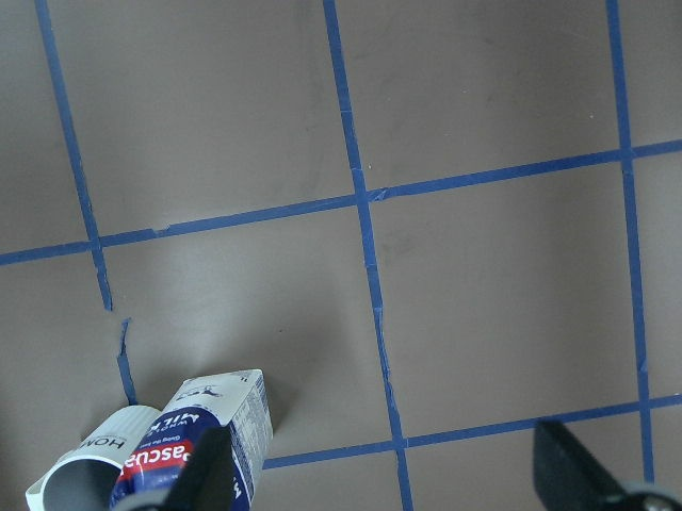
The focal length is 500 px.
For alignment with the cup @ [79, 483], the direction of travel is left.
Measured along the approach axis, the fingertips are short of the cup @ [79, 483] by 10 in.
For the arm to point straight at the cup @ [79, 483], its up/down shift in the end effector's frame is 7 in down.
